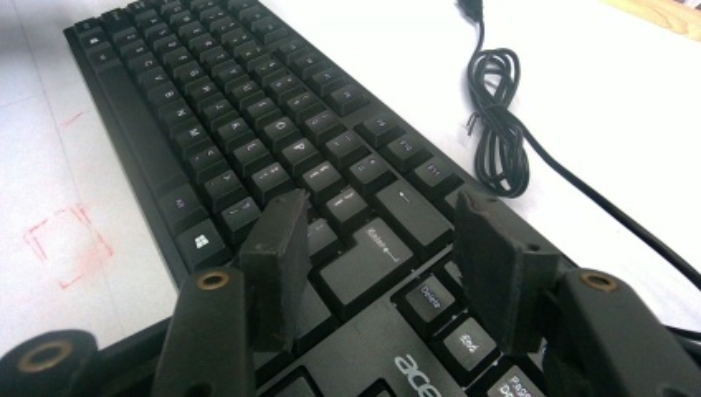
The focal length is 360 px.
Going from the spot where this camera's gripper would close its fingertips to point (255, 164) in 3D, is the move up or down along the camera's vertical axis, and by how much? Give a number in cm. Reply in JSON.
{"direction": "up", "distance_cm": 2.2}

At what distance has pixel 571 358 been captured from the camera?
0.204 feet

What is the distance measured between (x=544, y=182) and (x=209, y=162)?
16.6cm

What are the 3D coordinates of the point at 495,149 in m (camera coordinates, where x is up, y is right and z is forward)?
(0.026, 0.077, 0.190)

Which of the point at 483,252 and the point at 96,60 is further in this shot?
the point at 96,60

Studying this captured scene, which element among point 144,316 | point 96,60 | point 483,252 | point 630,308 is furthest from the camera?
point 96,60

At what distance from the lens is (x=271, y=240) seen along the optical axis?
7.7 cm

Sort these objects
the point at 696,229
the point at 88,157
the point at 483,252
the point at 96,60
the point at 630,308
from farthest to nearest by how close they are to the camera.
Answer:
the point at 96,60 → the point at 88,157 → the point at 696,229 → the point at 483,252 → the point at 630,308

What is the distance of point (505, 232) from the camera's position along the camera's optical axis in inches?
3.00

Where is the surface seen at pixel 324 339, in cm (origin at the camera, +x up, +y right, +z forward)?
(-4.9, -0.9, 12.4)

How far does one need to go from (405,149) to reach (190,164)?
101mm

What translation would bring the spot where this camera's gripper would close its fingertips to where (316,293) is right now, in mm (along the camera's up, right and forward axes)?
(-28, -21, 19)

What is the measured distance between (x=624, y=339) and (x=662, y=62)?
0.285m

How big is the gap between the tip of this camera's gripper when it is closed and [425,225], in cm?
3.8

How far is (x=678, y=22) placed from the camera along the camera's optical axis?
11.85 inches

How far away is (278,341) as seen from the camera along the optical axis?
77 millimetres

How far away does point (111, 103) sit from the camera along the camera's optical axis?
20.1 centimetres

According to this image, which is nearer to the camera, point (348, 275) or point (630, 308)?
point (630, 308)

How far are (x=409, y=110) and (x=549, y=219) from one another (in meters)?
0.099

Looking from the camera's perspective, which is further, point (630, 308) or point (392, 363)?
point (392, 363)

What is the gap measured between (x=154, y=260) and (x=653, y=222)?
0.773 feet

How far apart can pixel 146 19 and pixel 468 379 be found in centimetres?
29.1

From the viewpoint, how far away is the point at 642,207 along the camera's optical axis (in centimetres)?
17.6

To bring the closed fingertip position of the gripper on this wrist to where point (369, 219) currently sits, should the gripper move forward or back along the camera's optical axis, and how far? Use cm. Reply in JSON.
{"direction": "forward", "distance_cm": 3.7}

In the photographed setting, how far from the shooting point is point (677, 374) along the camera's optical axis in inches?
1.85

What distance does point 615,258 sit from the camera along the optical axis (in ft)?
0.520

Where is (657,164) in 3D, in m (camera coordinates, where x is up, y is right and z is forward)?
(0.018, 0.166, 0.192)
